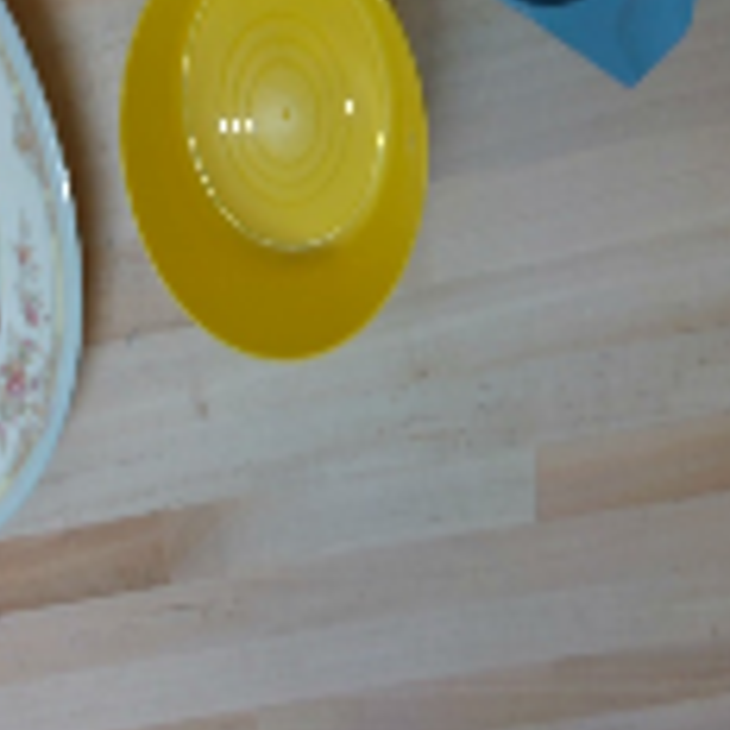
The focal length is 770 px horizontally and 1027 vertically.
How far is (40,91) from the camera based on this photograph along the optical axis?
32.0 cm

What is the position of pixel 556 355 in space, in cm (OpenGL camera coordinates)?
(9.2, 0.3, -37.1)

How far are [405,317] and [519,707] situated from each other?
0.662 ft

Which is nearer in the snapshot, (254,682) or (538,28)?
(538,28)

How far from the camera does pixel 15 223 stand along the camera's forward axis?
0.344 meters

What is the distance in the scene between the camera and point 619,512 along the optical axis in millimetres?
404

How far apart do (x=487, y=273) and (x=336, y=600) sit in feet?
0.535

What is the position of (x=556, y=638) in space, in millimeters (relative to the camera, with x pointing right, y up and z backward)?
(107, -115, -435)

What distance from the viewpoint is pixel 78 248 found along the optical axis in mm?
344

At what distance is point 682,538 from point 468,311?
0.154 metres

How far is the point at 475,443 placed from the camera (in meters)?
0.389

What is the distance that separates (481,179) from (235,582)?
0.684 ft

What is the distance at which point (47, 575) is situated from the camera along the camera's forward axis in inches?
16.54

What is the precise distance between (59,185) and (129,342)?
0.063 metres

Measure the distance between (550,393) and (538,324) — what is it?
30 mm

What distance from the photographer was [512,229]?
34.7 centimetres

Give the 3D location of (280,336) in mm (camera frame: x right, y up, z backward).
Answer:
(-36, 9, -330)

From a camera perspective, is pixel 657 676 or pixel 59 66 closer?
pixel 59 66

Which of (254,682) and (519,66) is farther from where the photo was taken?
(254,682)

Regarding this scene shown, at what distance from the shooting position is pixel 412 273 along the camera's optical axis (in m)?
0.356

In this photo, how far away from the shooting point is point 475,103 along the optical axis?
0.327m
